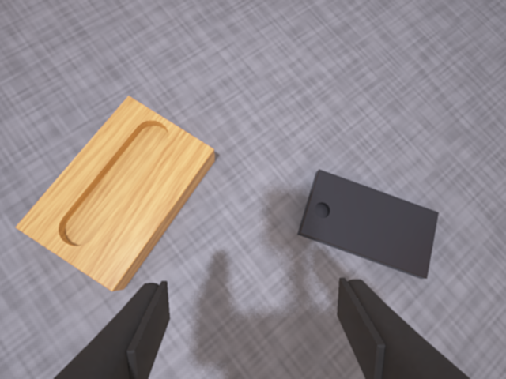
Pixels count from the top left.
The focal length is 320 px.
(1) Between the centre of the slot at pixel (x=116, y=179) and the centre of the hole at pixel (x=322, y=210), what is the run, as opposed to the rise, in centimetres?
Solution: About 17.3 centimeters
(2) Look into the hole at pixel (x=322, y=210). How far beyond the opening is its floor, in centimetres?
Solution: About 0.7 centimeters
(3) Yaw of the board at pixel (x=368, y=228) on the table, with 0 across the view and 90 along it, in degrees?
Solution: About 19 deg
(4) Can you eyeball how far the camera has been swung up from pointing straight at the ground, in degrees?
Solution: About 16 deg
